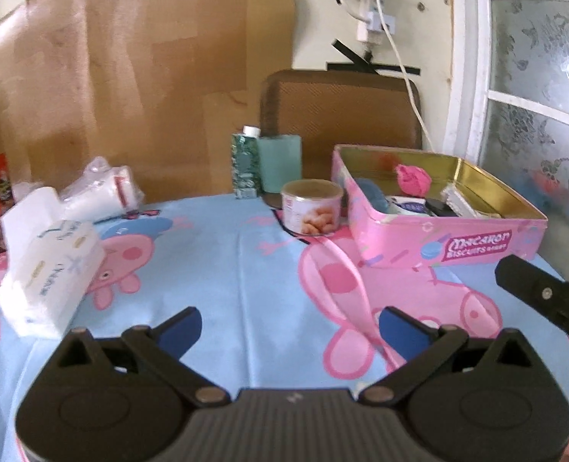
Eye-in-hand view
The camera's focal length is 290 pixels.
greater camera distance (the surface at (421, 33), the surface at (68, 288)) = The surface at (421, 33).
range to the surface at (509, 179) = 19 in.
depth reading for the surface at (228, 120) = 21 in.
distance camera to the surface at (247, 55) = 18 in.
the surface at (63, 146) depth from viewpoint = 18 in.
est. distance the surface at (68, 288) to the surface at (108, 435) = 11 in.
